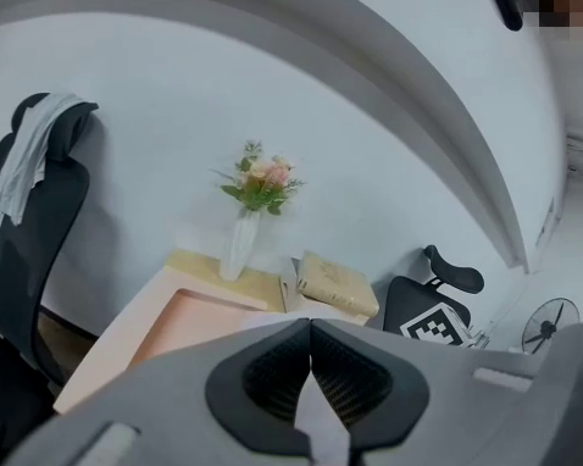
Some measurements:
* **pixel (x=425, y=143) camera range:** 20.9 inches.
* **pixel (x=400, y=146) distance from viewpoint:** 20.7 inches.
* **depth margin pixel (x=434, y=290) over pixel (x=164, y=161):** 10.8 inches.
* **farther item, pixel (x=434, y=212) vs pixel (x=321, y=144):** Pixel (x=434, y=212).
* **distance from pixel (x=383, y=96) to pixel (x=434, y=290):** 34.1 inches.
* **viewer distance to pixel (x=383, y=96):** 17.8 inches.
